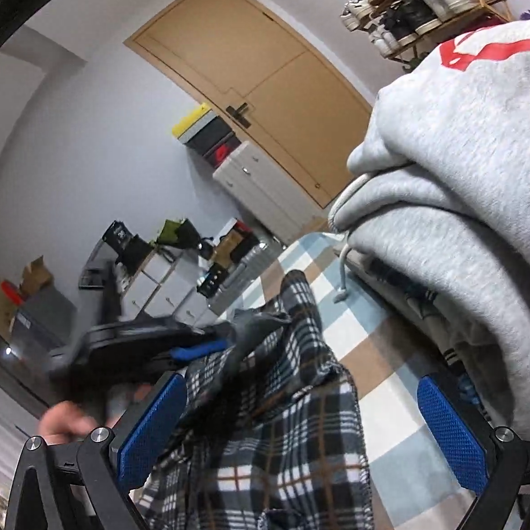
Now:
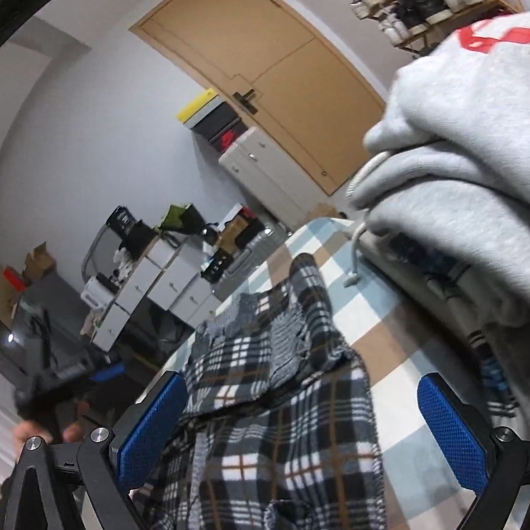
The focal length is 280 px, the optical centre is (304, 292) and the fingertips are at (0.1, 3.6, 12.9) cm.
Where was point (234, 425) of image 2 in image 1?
[229, 438]
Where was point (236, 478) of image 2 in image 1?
[231, 489]
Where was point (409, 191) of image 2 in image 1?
[382, 217]
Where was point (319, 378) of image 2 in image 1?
[308, 392]
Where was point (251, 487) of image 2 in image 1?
[245, 497]
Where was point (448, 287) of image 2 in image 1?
[426, 306]
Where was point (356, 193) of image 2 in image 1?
[337, 217]
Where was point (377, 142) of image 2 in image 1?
[358, 165]
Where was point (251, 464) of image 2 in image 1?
[245, 475]
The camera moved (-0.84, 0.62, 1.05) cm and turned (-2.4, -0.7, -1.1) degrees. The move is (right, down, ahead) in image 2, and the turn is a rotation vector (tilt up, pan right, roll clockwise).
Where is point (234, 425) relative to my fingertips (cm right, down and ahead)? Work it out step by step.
Match in image 1: (229, 438)
Lens distortion: too large to triangulate
Estimated depth ~ 29.2 cm
Right of the camera ~ -8.1 cm
Down from the camera ~ 15.5 cm
Offset = (right, down, depth) - fingertips = (-8.1, 15.5, 29.2) - (0.1, 3.6, 12.9) = (-8.2, 11.9, 16.3) cm
Between the fingers? no
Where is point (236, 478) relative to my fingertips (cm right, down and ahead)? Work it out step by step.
Match in image 1: (231, 489)
Lens distortion: too large to triangulate
Estimated depth ~ 22.3 cm
Right of the camera ~ -6.6 cm
Down from the camera ~ 18.1 cm
Offset = (right, down, depth) - fingertips = (-6.6, 18.1, 22.3) - (0.1, 3.6, 12.9) = (-6.7, 14.5, 9.4) cm
Between the fingers? no
